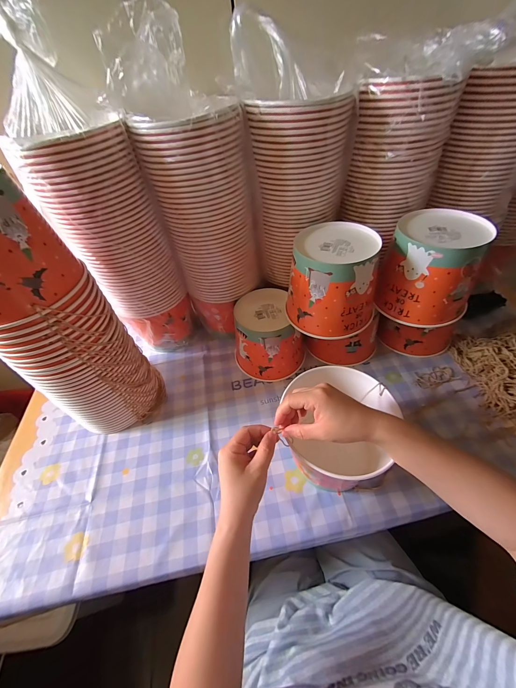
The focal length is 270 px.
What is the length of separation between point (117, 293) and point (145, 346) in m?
0.20

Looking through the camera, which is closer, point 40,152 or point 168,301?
point 40,152

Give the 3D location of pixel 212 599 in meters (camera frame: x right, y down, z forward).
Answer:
(-0.047, 0.266, 0.278)

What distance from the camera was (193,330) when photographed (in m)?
0.68

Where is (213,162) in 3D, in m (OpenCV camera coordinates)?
(-0.063, -0.256, 0.377)

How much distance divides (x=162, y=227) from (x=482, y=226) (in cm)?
50.9

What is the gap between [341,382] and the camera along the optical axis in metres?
0.42

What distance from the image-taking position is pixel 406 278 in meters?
0.42

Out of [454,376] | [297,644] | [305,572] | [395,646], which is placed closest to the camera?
[395,646]

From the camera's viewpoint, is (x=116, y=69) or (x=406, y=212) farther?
(x=406, y=212)

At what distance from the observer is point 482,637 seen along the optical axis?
0.881 feet

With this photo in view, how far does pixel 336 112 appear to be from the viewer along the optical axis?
36.4cm

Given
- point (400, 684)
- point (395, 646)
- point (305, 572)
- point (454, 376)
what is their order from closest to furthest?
point (400, 684) < point (395, 646) < point (305, 572) < point (454, 376)

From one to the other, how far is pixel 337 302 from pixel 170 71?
0.39 m

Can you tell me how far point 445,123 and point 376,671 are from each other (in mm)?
720

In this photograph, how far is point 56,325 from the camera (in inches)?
13.74

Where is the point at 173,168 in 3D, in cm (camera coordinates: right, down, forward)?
(-11.9, -24.6, 37.3)

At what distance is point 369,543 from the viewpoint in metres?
0.47

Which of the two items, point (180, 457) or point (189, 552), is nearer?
point (189, 552)

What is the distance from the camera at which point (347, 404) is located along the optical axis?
12.03 inches

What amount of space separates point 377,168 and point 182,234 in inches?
13.07

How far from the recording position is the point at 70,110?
1.140ft

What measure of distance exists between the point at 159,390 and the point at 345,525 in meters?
0.43
